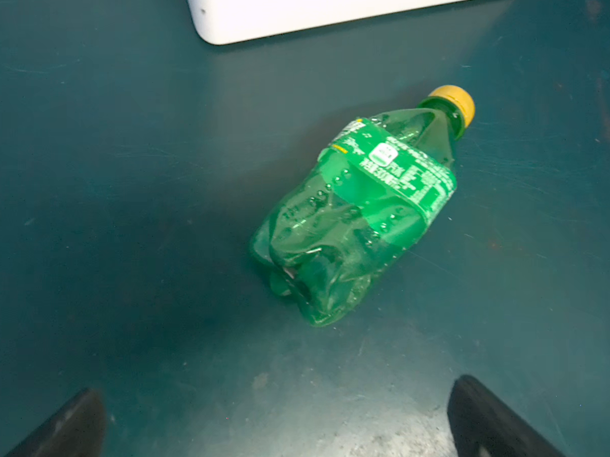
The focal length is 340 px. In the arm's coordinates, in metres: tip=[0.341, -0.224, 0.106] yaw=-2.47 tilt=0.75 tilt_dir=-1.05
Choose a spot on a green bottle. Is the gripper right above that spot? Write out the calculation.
Green bottle: at (366, 203)
Going straight down, the gripper lands at: (243, 348)
Error right in the image ≈ 0.057 m
Error up in the image ≈ 0.066 m
Image right, in the arm's axes = (cos(yaw), sin(yaw)) = (cos(-2.47), sin(-2.47)) = (-0.783, -0.622)
Image up, in the arm's axes = (-sin(yaw), cos(yaw)) = (0.622, -0.783)
Move = error right · image right + error up · image up = 0.057 · (-0.783, -0.622) + 0.066 · (0.622, -0.783) = (-0.004, -0.087) m
Target = tip + move = (0.341, -0.224) + (-0.004, -0.087) = (0.337, -0.311) m
Length of the move = √((-0.004)² + (-0.087)²) = 0.087 m
Lined up (within 0.02 m)? 0.087 ≥ 0.02, so no
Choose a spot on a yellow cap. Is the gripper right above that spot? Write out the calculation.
Yellow cap: at (447, 91)
Going straight down, the gripper lands at: (243, 348)
Error right in the image ≈ 0.119 m
Error up in the image ≈ 0.135 m
Image right, in the arm's axes = (cos(yaw), sin(yaw)) = (cos(-2.47), sin(-2.47)) = (-0.783, -0.622)
Image up, in the arm's axes = (-sin(yaw), cos(yaw)) = (0.622, -0.783)
Move = error right · image right + error up · image up = 0.119 · (-0.783, -0.622) + 0.135 · (0.622, -0.783) = (-0.009, -0.180) m
Target = tip + move = (0.341, -0.224) + (-0.009, -0.180) = (0.332, -0.404) m
Length of the move = √((-0.009)² + (-0.180)²) = 0.180 m
Lined up (within 0.02 m)? 0.180 ≥ 0.02, so no
